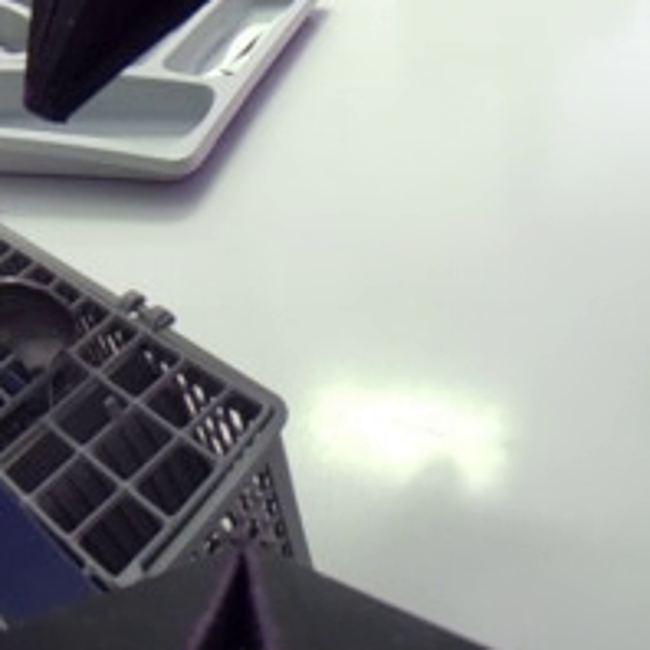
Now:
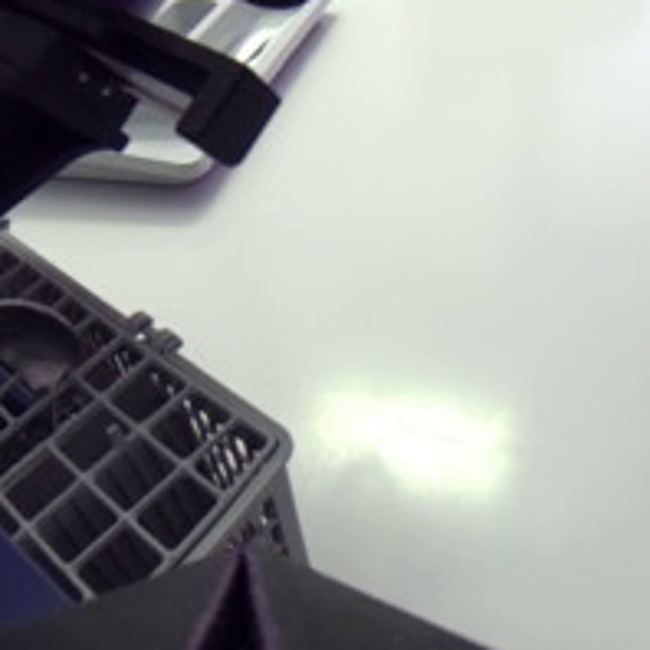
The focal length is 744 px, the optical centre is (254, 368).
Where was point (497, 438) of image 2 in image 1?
[487, 432]
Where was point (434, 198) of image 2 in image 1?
[426, 192]
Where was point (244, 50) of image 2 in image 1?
[235, 46]
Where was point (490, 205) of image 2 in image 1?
[482, 198]
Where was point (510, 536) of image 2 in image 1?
[502, 530]
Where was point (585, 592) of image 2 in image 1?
[578, 585]
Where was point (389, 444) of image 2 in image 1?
[380, 438]
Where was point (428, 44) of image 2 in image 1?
[420, 38]
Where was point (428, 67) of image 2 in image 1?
[420, 61]
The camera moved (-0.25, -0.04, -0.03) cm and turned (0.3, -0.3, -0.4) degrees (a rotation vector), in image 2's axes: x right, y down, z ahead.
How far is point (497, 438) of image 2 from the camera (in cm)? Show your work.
Match in image 1: (487, 432)
Lens distortion: too large to triangulate
Depth by eye ≈ 30.6 cm
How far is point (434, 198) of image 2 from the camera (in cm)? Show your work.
Match in image 1: (426, 192)
Lens distortion: too large to triangulate
Depth by eye ≈ 40.9 cm
